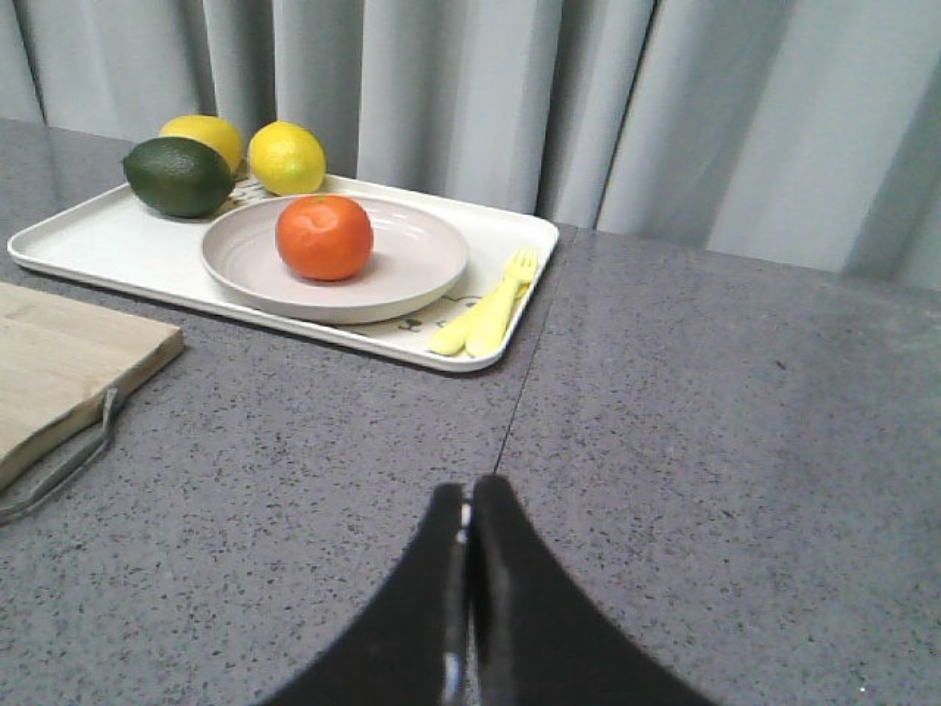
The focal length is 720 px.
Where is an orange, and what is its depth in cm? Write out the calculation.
Pixel: (325, 228)
Edges: (277, 237), (372, 237)
Apparent span = 372 - 277 = 95 px
Real span ≈ 6.8 cm
Depth = focal length × real span / apparent span = 720 × 6.8 / 95 = 51.5 cm
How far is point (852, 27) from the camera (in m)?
0.55
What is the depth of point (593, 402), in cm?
44.2
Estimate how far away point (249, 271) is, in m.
0.56
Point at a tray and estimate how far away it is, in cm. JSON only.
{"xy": [109, 241], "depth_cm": 58.5}
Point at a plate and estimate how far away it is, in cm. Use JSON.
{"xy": [419, 250], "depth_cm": 60.0}
